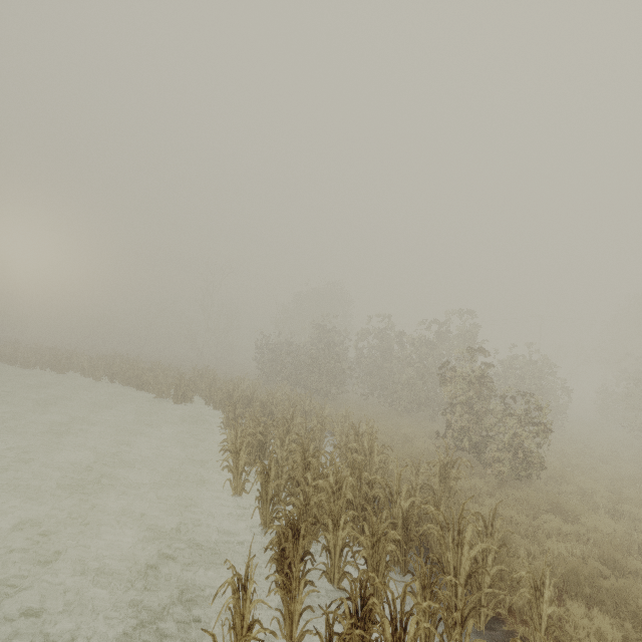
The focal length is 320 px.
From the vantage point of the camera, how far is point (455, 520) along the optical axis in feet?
23.7

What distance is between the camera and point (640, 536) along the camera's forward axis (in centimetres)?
711

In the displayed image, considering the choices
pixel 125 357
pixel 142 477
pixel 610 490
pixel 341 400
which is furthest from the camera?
pixel 125 357

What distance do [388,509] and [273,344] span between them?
24733mm

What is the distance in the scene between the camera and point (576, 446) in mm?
16453

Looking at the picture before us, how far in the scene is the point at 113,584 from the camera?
558cm

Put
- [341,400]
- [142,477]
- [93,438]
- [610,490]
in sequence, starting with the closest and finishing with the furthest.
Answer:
1. [142,477]
2. [610,490]
3. [93,438]
4. [341,400]

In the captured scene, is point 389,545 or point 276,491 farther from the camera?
point 276,491

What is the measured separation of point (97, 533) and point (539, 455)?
11320 millimetres

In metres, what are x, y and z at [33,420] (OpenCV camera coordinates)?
(-12.68, 4.40, 14.16)

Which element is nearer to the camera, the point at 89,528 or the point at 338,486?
the point at 338,486

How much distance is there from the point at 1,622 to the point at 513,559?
8.01 metres

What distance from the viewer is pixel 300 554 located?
5.17m

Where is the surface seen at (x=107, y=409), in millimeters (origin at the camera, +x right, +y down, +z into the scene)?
(-11663, 4857, 17562)

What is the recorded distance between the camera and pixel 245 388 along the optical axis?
19.5 metres

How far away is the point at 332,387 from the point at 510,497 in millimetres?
14294

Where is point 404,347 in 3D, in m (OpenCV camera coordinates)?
(5.64, 1.79, 21.62)

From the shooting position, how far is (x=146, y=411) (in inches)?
705

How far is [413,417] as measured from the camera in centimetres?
2127

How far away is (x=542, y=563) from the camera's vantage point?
565 centimetres

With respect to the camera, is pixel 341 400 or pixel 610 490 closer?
pixel 610 490
